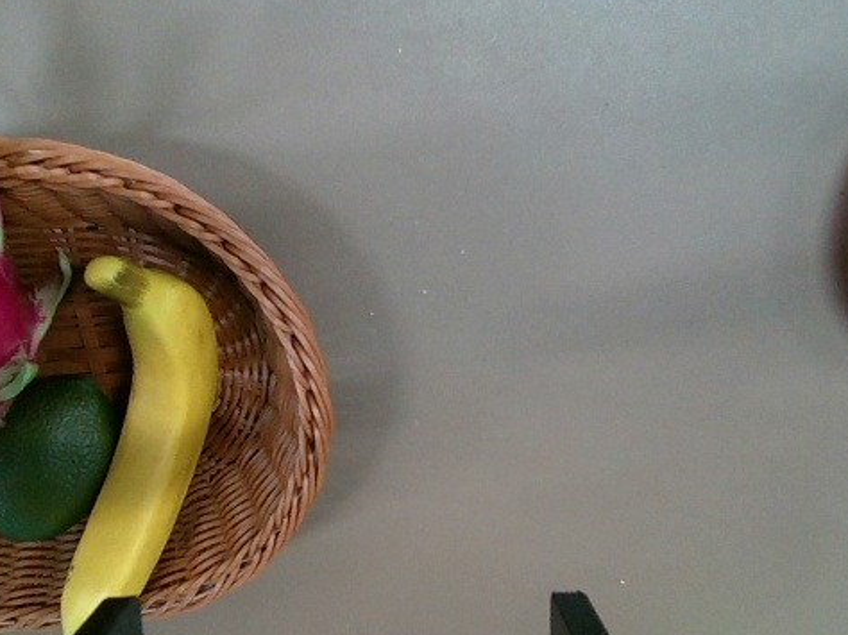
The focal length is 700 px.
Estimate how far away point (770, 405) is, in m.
0.411
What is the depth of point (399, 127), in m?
0.348
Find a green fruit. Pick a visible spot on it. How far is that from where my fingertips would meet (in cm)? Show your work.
Where the fingertips would meet: pixel (347, 605), depth ≈ 16.4 cm
Green fruit: pixel (36, 474), depth ≈ 32.6 cm
Forward = object depth − fingertip depth = 32.6 − 16.4 = 16.2 cm
Right of the fingertips ≈ -15.8 cm
Down from the fingertips ≈ -0.2 cm
Straight-line distance = √(forward² + right² + down²) = √(16.2² + (-15.8)² + (-0.2)²) = 22.6 cm
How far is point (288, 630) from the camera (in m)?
0.448
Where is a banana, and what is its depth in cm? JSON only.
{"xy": [167, 315], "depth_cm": 30.7}
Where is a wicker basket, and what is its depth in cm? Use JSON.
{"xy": [76, 199], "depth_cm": 31.2}
